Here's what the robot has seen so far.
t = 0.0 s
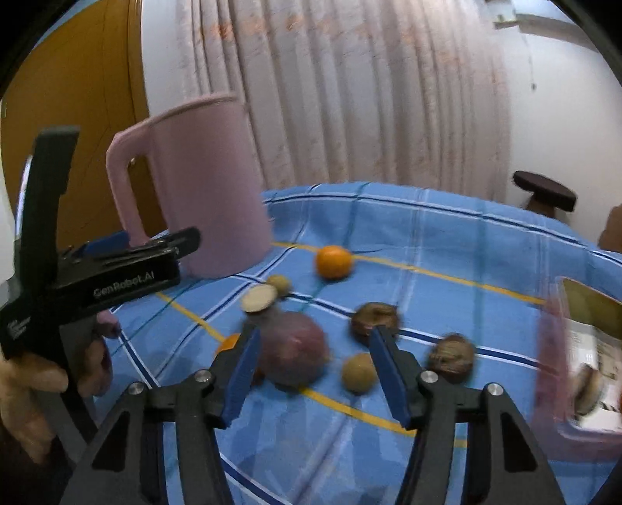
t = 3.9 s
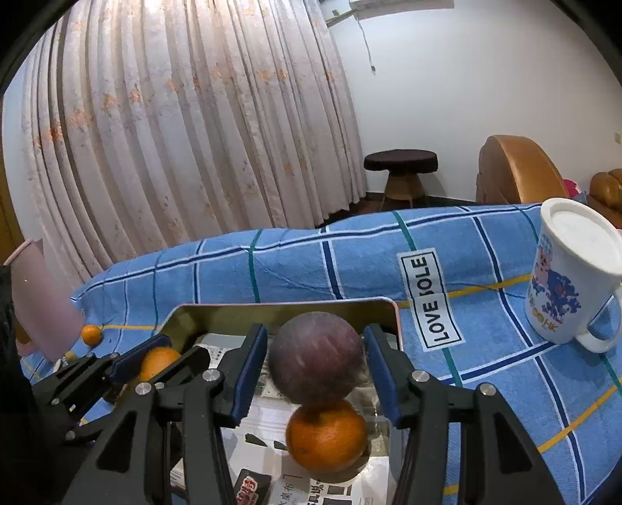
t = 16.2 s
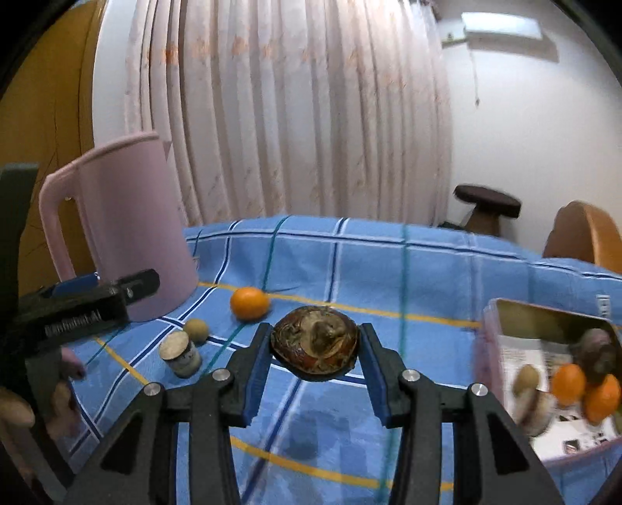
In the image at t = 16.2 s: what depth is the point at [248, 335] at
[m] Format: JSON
{"answer_m": 0.218}
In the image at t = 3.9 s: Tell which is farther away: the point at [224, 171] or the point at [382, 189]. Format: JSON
{"answer": "point at [382, 189]"}
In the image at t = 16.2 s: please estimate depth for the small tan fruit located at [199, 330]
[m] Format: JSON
{"answer_m": 0.205}
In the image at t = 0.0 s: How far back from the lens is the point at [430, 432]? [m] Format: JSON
{"answer_m": 0.048}
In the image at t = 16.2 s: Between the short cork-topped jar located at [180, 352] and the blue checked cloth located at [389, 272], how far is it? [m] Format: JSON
{"answer_m": 0.212}
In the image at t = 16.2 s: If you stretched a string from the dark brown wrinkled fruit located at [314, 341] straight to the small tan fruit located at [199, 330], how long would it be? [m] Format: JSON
{"answer_m": 0.152}
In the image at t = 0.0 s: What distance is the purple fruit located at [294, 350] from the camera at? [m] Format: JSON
{"answer_m": 0.131}
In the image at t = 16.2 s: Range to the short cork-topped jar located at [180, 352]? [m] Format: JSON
{"answer_m": 0.162}
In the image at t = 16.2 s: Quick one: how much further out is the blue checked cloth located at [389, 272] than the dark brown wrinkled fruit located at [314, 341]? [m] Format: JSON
{"answer_m": 0.137}
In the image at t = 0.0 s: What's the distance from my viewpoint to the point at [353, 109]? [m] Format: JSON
{"answer_m": 0.893}
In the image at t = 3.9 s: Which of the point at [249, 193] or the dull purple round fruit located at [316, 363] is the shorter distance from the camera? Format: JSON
{"answer": "dull purple round fruit located at [316, 363]"}
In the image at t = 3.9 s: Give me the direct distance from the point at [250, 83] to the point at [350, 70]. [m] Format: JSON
{"answer_m": 1.244}
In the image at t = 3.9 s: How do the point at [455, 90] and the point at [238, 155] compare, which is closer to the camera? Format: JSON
{"answer": "point at [238, 155]"}
